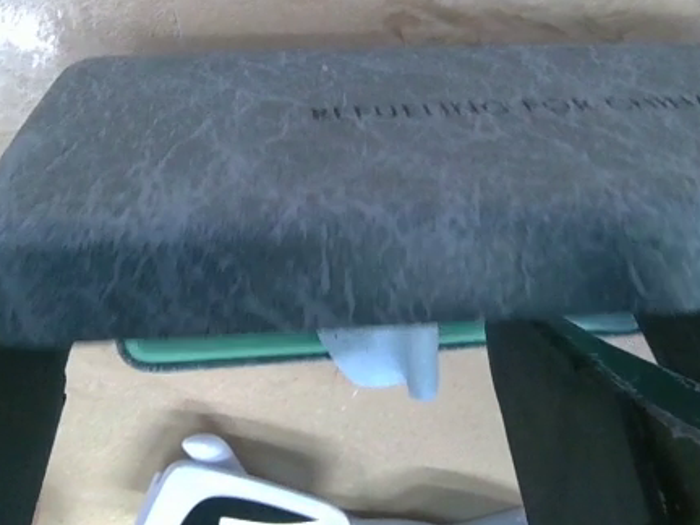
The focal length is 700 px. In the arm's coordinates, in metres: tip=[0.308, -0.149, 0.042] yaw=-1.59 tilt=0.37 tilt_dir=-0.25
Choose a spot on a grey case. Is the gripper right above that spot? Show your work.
Grey case: at (274, 190)
Where the gripper would land: (273, 218)
Gap right in the image ≈ -0.002 m
Gap up in the image ≈ 0.048 m
Image right, in the arm's axes = (cos(yaw), sin(yaw)) = (cos(-1.59), sin(-1.59)) = (-0.019, -1.000)
Image up, in the arm's axes = (-sin(yaw), cos(yaw)) = (1.000, -0.019)
Move = gap right * image right + gap up * image up = -0.002 * (-0.019, -1.000) + 0.048 * (1.000, -0.019) = (0.048, 0.001) m
Goal = tip + move = (0.308, -0.149) + (0.048, 0.001) = (0.356, -0.148) m
Distance to move = sqrt(0.048^2 + 0.001^2) = 0.048 m
Lined up (within 0.02 m)? 0.048 >= 0.02, so no
